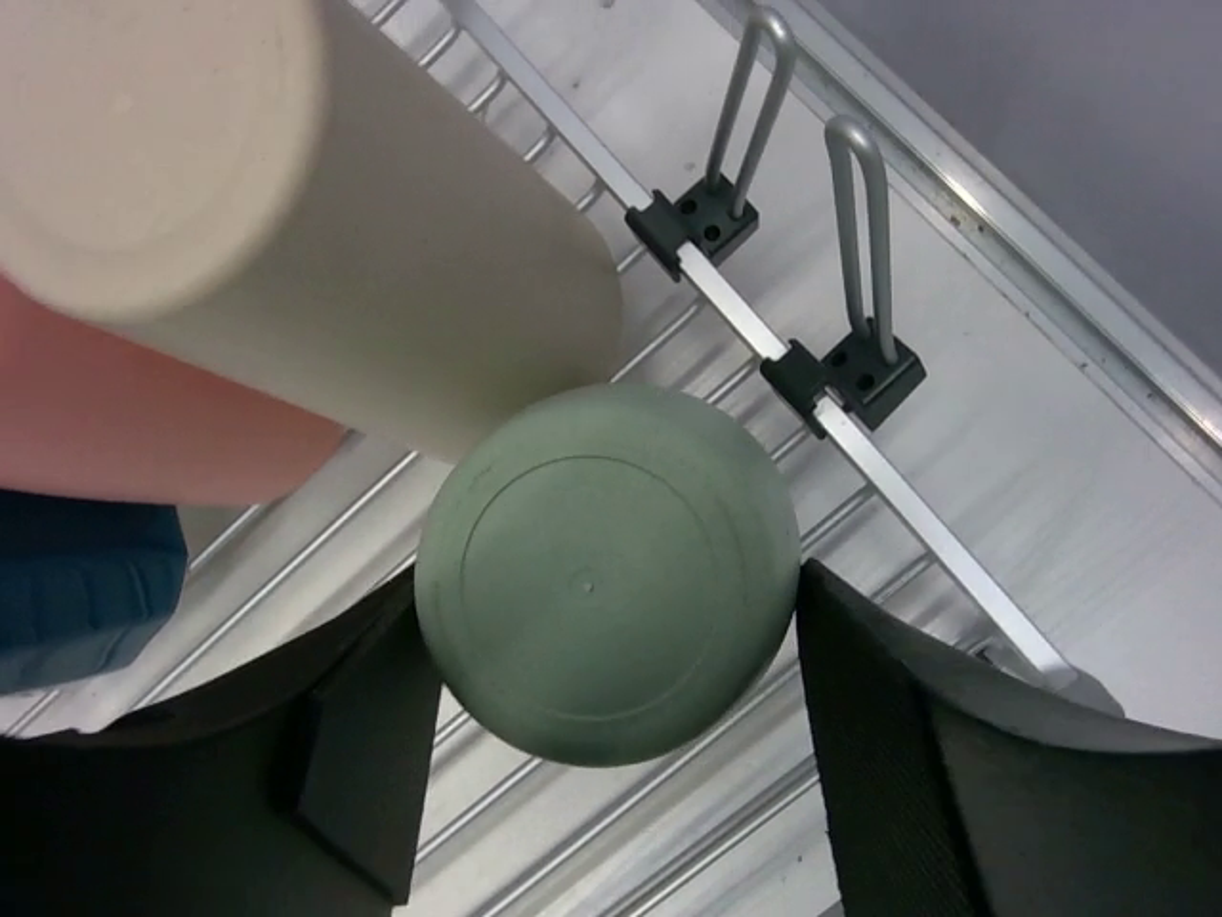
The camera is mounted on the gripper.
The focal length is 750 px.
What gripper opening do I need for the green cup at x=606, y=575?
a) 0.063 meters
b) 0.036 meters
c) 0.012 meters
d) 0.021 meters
a) 0.063 meters
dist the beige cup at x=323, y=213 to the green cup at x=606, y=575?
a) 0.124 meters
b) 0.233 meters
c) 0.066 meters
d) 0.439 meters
c) 0.066 meters
